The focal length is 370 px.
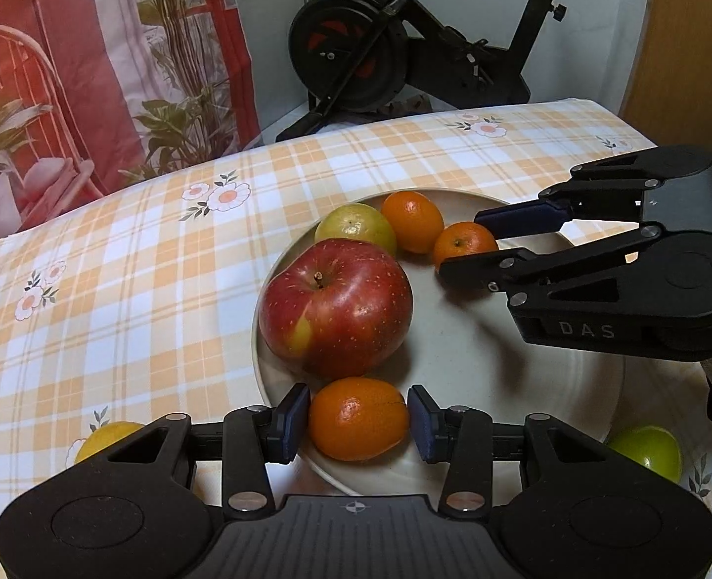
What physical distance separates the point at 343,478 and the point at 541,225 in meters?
0.157

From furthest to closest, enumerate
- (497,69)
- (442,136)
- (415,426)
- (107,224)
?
(497,69)
(442,136)
(107,224)
(415,426)

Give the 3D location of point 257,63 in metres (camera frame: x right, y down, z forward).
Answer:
(-0.367, -0.855, 1.174)

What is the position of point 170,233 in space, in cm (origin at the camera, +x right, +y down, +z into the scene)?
(-14.9, -4.6, 27.0)

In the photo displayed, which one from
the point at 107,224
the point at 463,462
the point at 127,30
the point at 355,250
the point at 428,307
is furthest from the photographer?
the point at 127,30

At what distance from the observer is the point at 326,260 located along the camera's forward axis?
155mm

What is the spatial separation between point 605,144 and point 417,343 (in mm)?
361

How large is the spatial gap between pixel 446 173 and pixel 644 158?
17.4 centimetres

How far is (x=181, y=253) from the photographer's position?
0.254 m

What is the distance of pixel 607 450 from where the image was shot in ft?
0.210

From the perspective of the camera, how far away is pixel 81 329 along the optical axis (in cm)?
21.5

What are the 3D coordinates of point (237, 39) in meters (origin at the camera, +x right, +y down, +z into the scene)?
(-0.280, -0.597, 0.701)

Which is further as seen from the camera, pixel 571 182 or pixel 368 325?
pixel 571 182

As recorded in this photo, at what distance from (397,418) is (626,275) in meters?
0.104

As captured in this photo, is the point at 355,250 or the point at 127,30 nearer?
the point at 355,250

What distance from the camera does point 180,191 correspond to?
12.07 inches

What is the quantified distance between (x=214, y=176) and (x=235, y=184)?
33 millimetres

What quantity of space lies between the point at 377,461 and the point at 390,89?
1248 mm

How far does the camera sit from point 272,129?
4.362 ft

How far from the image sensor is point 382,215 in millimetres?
206

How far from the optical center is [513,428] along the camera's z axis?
9.4cm

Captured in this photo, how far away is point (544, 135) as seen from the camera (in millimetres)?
343
